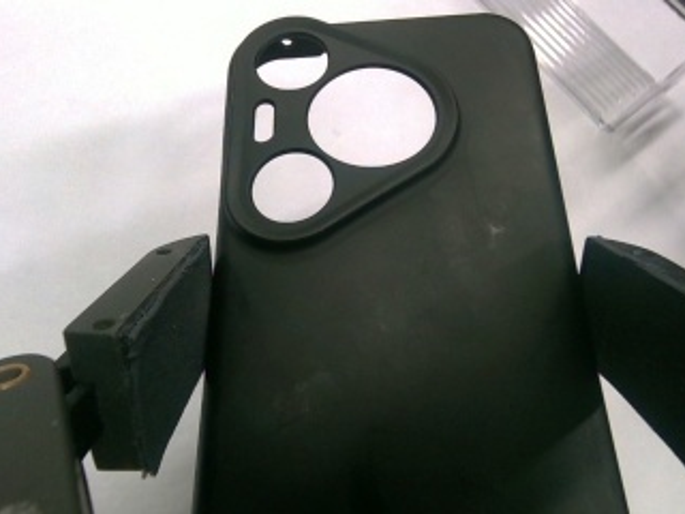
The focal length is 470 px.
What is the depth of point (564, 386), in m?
0.08
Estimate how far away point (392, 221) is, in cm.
9.7
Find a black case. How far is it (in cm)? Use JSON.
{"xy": [405, 397], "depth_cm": 8.6}
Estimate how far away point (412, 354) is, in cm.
8.9
